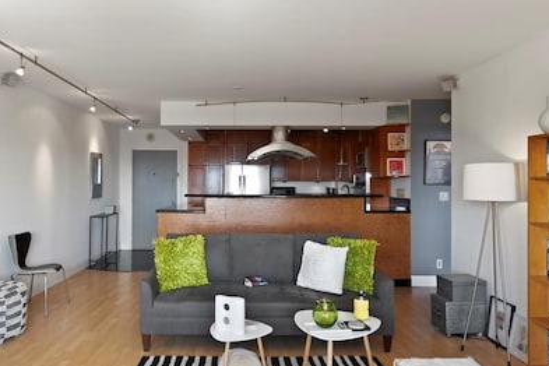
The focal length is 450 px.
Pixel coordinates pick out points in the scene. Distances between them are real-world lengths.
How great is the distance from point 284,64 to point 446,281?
2581 millimetres

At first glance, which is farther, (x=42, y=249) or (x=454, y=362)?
(x=42, y=249)

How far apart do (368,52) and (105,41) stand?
87.9 inches

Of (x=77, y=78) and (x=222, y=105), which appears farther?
(x=222, y=105)

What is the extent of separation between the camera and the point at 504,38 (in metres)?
3.71

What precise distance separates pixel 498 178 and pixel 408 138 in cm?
284

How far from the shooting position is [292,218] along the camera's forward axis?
5.76 meters

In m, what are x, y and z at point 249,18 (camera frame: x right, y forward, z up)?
(-0.18, 3.17, 1.15)

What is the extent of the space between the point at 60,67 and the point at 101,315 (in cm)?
257

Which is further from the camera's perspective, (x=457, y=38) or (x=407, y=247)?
(x=407, y=247)

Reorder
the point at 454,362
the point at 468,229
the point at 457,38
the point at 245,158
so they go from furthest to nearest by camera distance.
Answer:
the point at 245,158
the point at 468,229
the point at 457,38
the point at 454,362

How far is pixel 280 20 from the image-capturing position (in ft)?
10.5

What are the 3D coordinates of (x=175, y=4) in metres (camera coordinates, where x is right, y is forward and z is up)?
(-0.65, 2.90, 1.15)

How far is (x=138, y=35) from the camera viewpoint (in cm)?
347

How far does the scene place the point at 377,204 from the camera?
294 inches

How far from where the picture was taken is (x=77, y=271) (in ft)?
22.5

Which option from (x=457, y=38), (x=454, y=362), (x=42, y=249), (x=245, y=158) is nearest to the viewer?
(x=454, y=362)

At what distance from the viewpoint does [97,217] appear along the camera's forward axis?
7.74 m

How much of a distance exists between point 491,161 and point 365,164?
3628 millimetres

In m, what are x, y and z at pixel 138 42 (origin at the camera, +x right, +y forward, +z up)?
(-1.12, 3.65, 1.15)

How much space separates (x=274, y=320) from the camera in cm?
373

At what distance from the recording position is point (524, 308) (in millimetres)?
3805

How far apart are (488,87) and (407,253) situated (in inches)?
106
